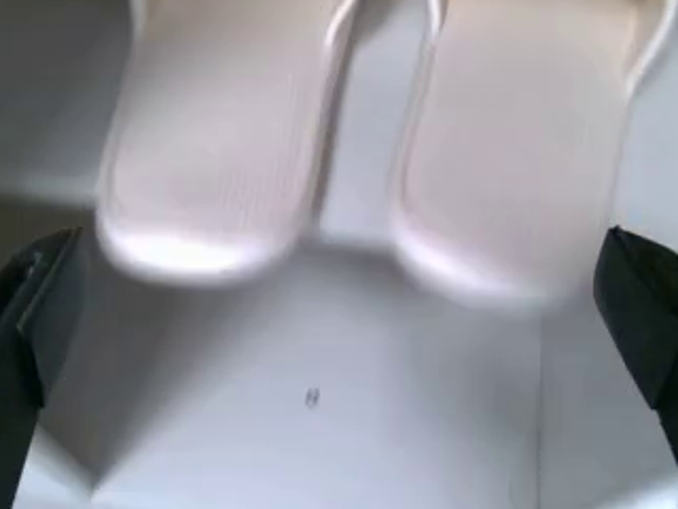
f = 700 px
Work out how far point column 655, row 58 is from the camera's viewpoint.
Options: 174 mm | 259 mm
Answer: 259 mm
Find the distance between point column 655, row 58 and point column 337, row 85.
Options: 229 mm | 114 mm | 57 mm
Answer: 114 mm
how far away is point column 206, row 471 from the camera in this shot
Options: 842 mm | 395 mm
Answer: 395 mm
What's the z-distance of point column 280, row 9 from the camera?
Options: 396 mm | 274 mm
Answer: 274 mm
